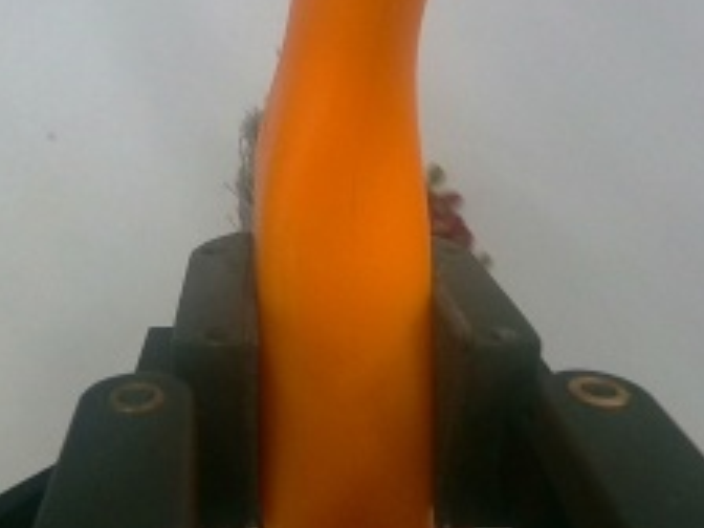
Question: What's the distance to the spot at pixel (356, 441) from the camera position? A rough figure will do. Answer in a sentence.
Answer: The depth of the spot at pixel (356, 441) is 0.08 metres.

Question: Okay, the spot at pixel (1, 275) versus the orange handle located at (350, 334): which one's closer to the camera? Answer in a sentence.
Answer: For the spot at pixel (1, 275) versus the orange handle located at (350, 334), closer to the camera is the orange handle located at (350, 334).

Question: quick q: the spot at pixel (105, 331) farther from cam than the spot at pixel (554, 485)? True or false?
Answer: True.

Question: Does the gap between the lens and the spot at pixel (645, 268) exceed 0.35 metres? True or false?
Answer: False.

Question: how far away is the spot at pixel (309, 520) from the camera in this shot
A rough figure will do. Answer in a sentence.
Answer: The spot at pixel (309, 520) has a depth from the camera of 0.08 metres.

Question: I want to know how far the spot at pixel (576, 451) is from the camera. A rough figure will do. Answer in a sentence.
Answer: The spot at pixel (576, 451) appears at a camera distance of 0.07 metres.

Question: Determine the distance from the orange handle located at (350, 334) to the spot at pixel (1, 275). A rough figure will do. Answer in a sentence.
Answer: A string stretched from the orange handle located at (350, 334) to the spot at pixel (1, 275) would measure 0.16 metres.

